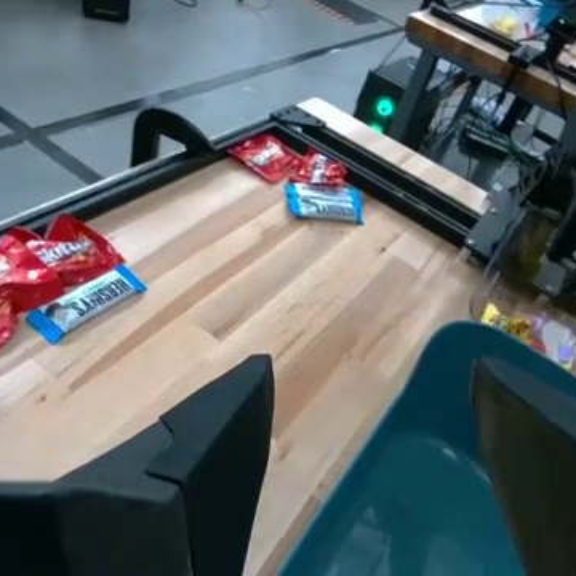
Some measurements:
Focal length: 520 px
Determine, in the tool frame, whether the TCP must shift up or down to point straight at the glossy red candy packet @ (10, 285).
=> Down.
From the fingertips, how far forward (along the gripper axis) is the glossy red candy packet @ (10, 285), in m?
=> 0.273 meters.
